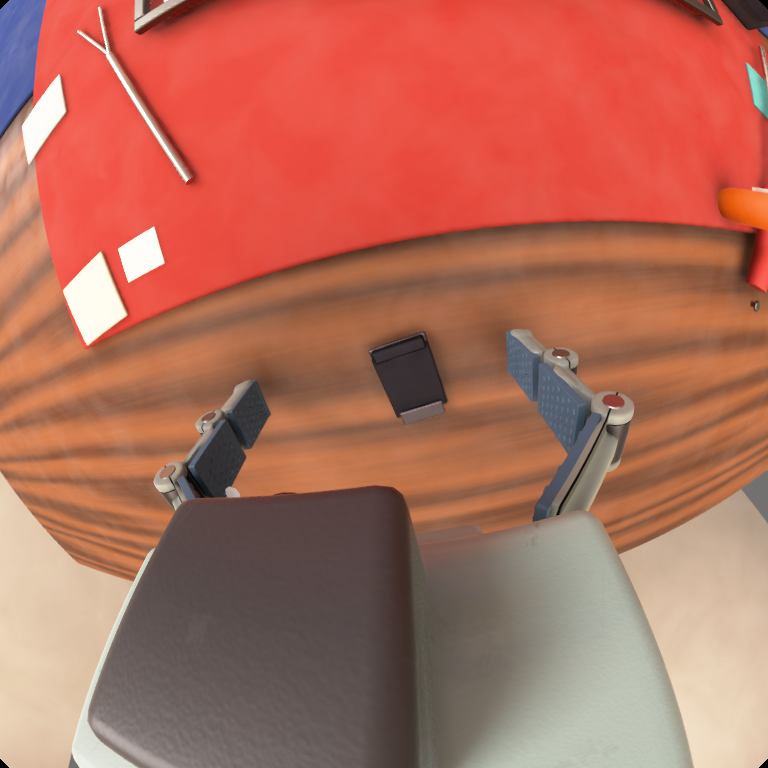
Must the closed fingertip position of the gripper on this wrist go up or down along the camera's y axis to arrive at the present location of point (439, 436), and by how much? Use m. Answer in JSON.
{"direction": "down", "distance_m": 0.040}

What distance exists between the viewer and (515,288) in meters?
0.165

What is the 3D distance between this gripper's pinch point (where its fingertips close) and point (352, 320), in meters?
0.034

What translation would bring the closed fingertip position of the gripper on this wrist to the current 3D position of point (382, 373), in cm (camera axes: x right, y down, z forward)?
(0.1, -0.1, 1.1)

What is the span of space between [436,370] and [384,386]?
0.032 meters

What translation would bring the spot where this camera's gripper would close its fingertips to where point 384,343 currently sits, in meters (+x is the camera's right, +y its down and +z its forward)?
(0.002, -0.018, 0.010)

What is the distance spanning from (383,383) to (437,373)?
0.032 m

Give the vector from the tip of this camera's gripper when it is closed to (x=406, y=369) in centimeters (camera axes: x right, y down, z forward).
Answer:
(1.5, -0.3, 1.0)

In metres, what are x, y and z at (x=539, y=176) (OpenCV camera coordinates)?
(0.079, -0.106, 0.128)

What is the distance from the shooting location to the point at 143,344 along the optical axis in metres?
0.181

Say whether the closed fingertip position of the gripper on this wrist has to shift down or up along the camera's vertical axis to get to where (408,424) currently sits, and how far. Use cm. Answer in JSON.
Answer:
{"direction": "down", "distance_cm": 3.1}

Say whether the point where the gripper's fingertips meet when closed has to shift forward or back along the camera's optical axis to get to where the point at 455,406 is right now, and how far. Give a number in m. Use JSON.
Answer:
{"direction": "forward", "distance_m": 0.030}

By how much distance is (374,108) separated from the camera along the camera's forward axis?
115mm

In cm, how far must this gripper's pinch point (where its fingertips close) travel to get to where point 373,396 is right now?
3.0

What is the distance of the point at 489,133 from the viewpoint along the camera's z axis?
11.9 cm

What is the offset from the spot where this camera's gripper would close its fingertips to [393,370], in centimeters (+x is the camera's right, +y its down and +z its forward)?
(0.7, -0.3, 1.0)

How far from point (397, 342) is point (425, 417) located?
0.170 feet

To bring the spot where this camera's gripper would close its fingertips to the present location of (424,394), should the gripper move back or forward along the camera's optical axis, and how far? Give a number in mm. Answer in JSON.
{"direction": "forward", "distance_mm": 20}

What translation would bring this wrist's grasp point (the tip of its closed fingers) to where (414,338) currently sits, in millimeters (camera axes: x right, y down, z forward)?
(18, -19, 0)

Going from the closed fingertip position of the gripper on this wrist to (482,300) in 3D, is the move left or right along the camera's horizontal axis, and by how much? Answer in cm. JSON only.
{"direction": "right", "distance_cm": 5.6}
